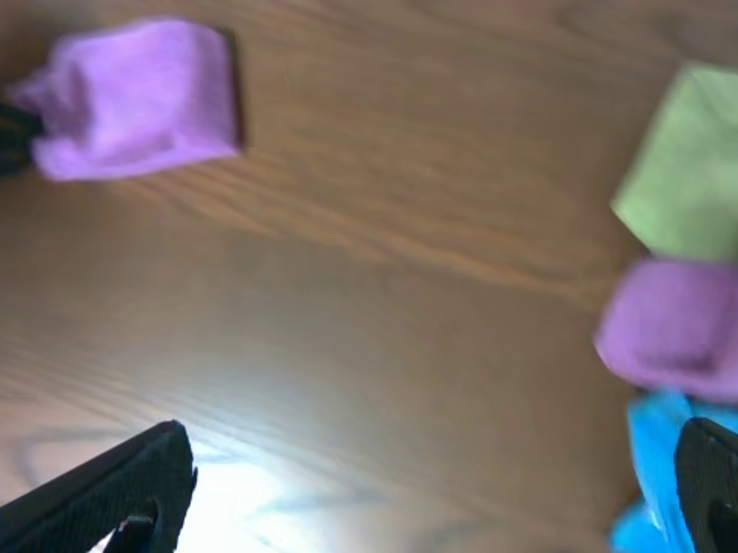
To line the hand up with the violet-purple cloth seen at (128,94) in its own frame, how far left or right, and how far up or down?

left: 0.241 m, then up: 0.038 m

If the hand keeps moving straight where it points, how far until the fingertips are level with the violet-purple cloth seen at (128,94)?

about 0.347 m

